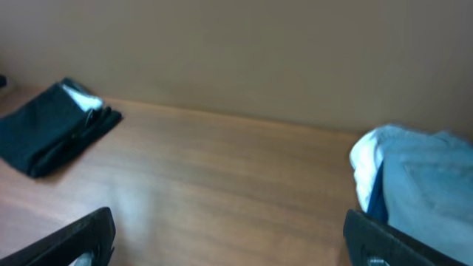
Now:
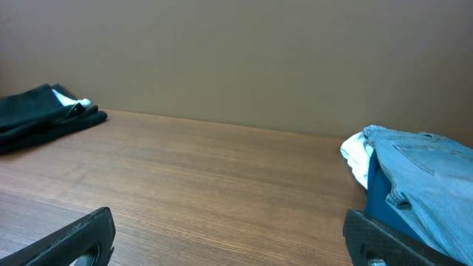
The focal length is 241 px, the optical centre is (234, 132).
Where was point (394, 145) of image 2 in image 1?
[403, 162]
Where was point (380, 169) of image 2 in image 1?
[382, 195]
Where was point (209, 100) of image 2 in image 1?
[218, 95]
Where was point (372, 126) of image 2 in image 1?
[387, 129]
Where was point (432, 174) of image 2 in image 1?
[431, 208]
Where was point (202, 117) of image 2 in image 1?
[212, 109]
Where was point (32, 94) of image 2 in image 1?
[46, 96]
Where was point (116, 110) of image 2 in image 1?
[128, 101]
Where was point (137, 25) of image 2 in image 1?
[128, 24]
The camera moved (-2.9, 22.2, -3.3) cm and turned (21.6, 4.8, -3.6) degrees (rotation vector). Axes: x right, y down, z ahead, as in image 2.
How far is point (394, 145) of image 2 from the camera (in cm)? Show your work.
Match in image 1: (403, 162)
Lens distortion: small
With the camera's turn undone = (403, 162) rotated by (-21.6, -4.8, 3.6) degrees = (389, 271)
Shift in y = 271 − 145 = 126 px
Pixels from centre = 271 − 132 = 139 px
Depth = (focal length × move down − pixels from centre × move ahead) ÷ shift = (241 × 22.2 − 139 × (-3.3)) ÷ 126 = (5350.2 − (-458.7)) ÷ 126 = 5808.9 ÷ 126 = 46.1 cm
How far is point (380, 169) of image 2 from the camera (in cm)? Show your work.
Match in image 1: (382, 195)
Lens distortion: small
With the camera's turn undone = (382, 195) rotated by (-21.6, -4.8, 3.6) degrees = (374, 313)
Shift in y = 313 − 169 = 144 px
Pixels from centre = 313 − 132 = 181 px
Depth = (focal length × move down − pixels from centre × move ahead) ÷ shift = (241 × 22.2 − 181 × (-3.3)) ÷ 144 = (5350.2 − (-597.3)) ÷ 144 = 5947.5 ÷ 144 = 41.3 cm
